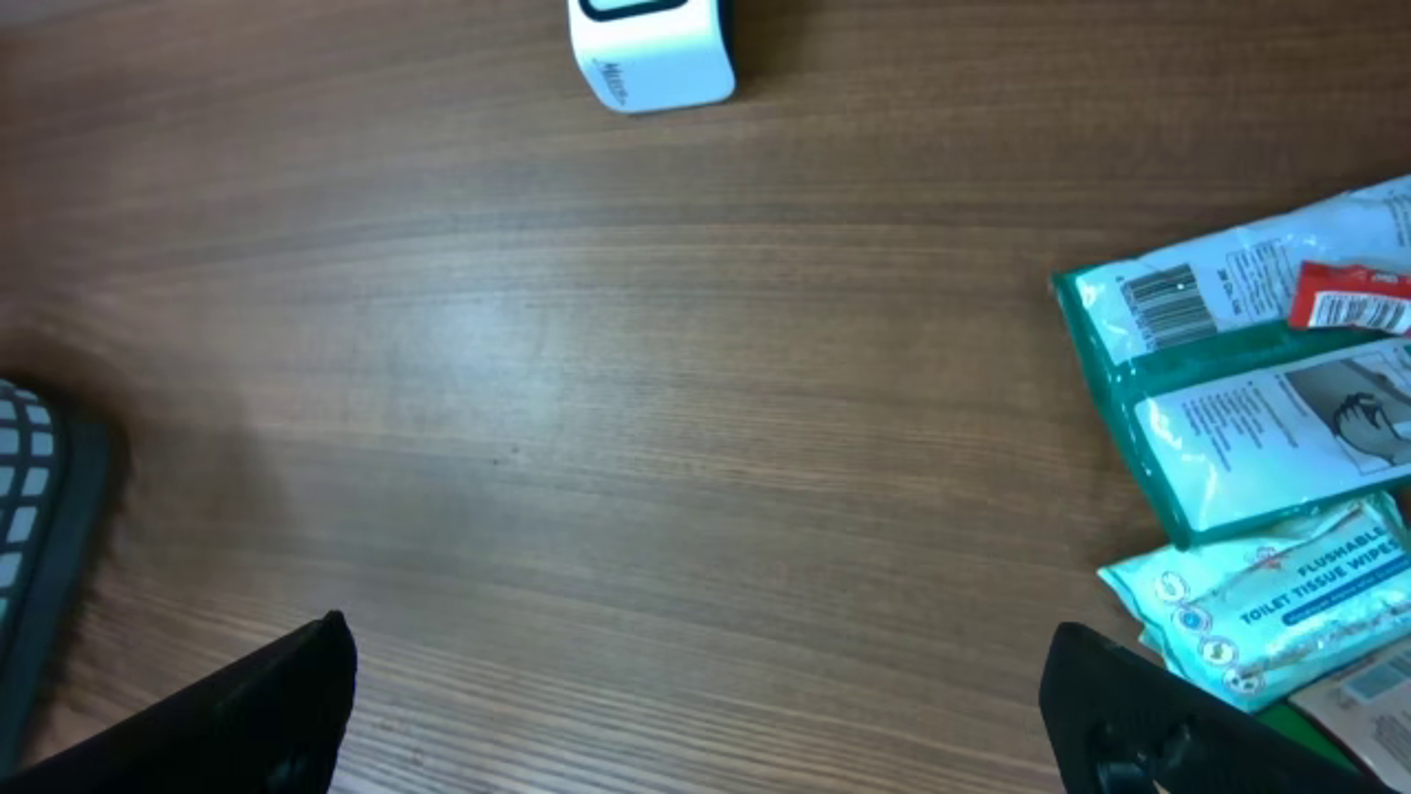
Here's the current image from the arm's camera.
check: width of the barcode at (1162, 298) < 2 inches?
Yes.

